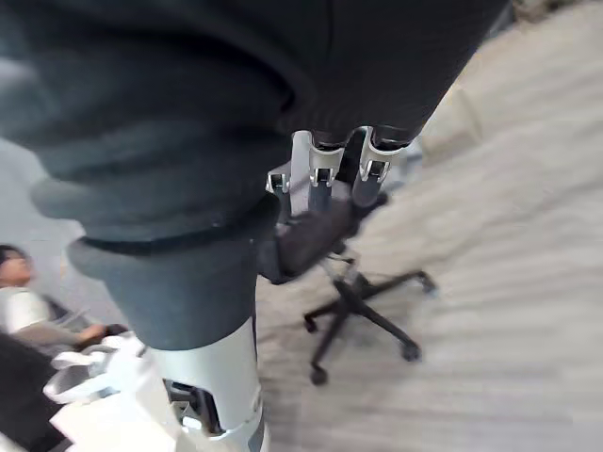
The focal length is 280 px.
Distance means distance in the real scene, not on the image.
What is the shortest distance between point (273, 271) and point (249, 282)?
2.346ft

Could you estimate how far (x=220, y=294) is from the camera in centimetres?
6.9

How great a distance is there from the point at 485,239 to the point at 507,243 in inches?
3.98

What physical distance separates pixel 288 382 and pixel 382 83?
1228 mm

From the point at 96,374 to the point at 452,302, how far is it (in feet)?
3.495

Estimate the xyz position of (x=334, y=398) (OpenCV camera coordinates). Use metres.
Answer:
(0.133, 0.533, 0.943)

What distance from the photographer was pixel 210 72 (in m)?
0.044

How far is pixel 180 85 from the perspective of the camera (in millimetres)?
43

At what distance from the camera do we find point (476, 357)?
0.797 meters

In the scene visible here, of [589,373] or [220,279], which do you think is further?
[589,373]

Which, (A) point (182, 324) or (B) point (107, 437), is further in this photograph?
(B) point (107, 437)

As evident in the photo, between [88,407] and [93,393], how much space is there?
36 mm

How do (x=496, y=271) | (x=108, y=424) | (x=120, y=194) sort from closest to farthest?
(x=120, y=194) < (x=108, y=424) < (x=496, y=271)

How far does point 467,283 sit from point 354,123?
3.829 ft

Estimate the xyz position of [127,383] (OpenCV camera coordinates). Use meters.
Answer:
(-0.326, 0.287, 0.560)

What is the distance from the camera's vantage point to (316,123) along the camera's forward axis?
76 millimetres

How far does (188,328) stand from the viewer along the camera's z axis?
0.072 meters

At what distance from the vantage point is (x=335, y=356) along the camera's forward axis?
1.102m

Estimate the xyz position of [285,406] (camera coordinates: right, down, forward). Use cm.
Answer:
(-3.1, 61.1, 103.2)

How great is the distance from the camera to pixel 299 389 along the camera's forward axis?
106.6 centimetres

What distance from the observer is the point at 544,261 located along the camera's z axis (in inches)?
37.02

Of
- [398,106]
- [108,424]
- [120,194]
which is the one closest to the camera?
[120,194]

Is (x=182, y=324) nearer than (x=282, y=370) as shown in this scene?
Yes
